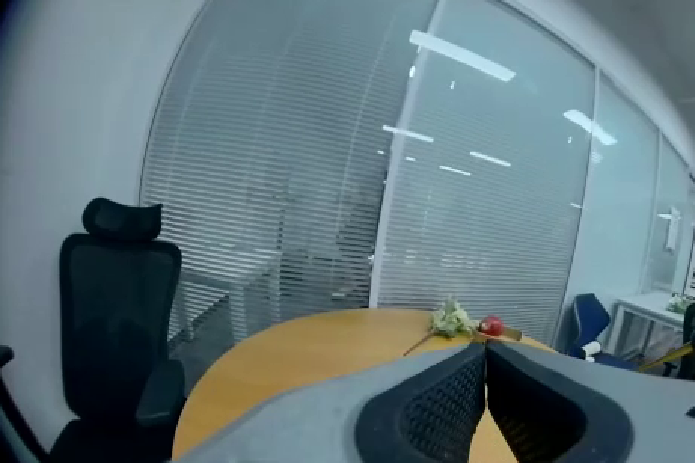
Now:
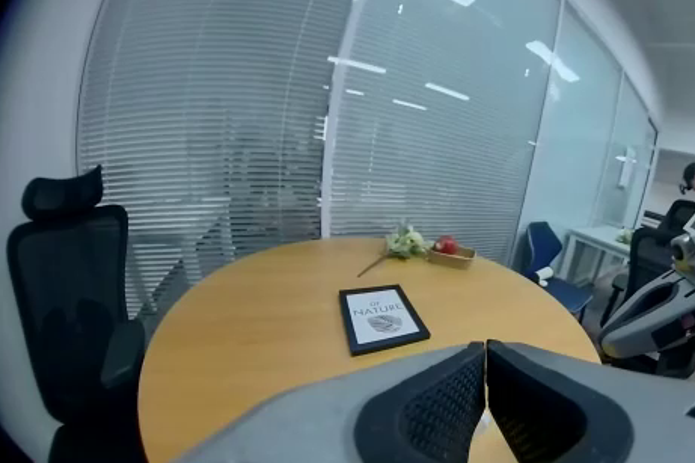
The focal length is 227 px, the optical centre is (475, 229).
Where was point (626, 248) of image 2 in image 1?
[678, 318]
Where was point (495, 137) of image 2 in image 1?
[541, 207]
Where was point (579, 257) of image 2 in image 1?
[627, 328]
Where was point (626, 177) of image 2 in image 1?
[673, 238]
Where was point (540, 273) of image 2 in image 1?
[587, 349]
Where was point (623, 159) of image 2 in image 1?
[668, 217]
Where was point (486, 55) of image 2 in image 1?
[531, 126]
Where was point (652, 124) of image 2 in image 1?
[693, 180]
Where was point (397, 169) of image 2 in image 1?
[445, 238]
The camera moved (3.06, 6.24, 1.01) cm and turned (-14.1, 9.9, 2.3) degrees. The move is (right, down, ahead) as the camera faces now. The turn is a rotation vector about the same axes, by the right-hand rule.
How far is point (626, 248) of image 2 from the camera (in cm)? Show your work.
Same point in image 1: (678, 318)
Lens distortion: too large to triangulate
Depth ≈ 150.3 cm
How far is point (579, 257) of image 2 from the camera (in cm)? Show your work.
Same point in image 1: (627, 328)
Lens distortion: too large to triangulate
Depth ≈ 208.5 cm
